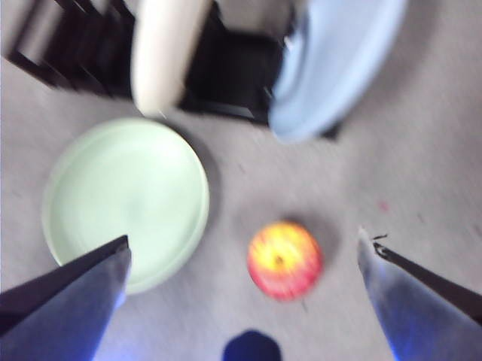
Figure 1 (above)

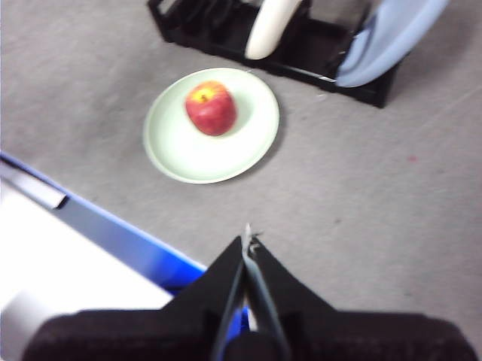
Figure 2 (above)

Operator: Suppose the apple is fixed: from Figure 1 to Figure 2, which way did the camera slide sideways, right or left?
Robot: right
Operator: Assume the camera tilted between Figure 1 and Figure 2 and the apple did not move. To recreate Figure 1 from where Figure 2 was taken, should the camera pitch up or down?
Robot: up
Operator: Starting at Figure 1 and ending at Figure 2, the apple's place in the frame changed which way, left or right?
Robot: left
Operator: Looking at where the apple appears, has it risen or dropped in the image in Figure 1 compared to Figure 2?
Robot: dropped
